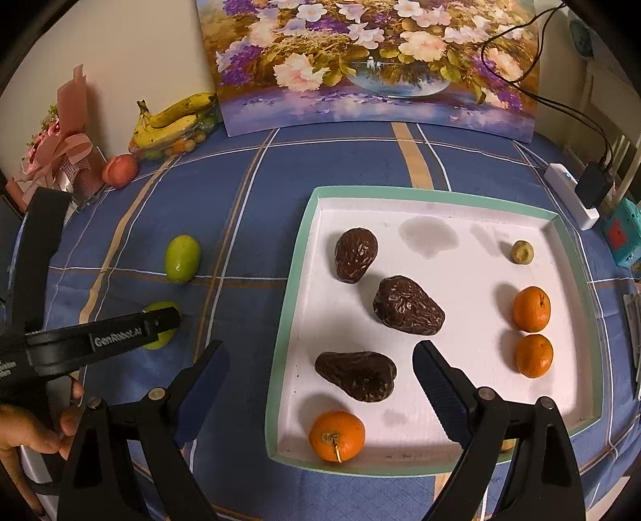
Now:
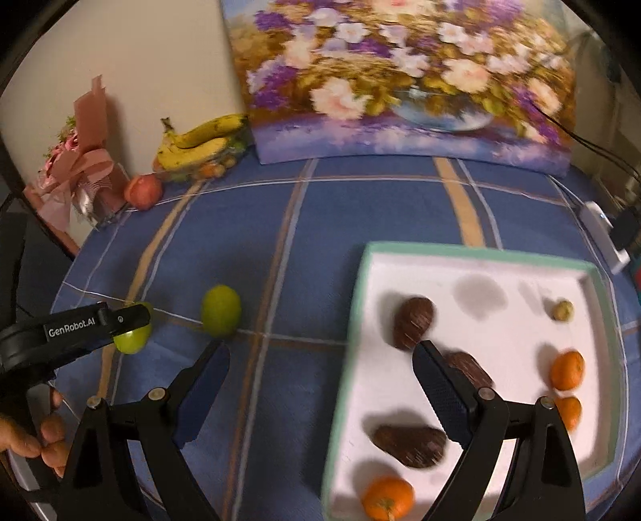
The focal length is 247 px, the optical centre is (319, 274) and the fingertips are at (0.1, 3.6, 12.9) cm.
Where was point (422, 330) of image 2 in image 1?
[367, 262]
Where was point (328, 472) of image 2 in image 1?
[272, 407]
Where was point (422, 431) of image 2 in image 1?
[368, 359]
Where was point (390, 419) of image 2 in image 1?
[336, 350]
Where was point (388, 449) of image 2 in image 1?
[333, 378]
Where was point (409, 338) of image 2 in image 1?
[353, 269]
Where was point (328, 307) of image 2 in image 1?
[279, 250]
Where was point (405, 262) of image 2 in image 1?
[351, 205]
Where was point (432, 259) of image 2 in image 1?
[378, 201]
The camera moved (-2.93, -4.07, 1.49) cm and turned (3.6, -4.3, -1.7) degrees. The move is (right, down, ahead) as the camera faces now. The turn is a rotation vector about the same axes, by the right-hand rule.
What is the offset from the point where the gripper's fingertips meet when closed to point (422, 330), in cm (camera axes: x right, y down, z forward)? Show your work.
In image 1: (367, 262)
Lens distortion: too large to triangulate
Depth ≈ 16.9 cm
Right of the camera ≈ 7.7 cm
Down from the camera ≈ 4.1 cm
From the fingertips = (right, down, depth) - fingertips = (7.7, 4.1, 16.9) - (0.1, 3.6, 12.9) = (7.6, 0.5, 4.0) cm
Would the fingertips close on that exact spot? no
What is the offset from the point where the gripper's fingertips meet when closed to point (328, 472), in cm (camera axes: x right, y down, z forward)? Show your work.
In image 1: (272, 407)
Lens distortion: too large to triangulate
Depth ≈ 12.3 cm
Right of the camera ≈ 0.6 cm
Down from the camera ≈ 13.0 cm
From the fingertips = (right, down, depth) - fingertips = (0.6, 13.0, 12.3) - (0.1, 3.6, 12.9) = (0.5, 9.4, -0.6) cm
Would the fingertips close on that exact spot? no
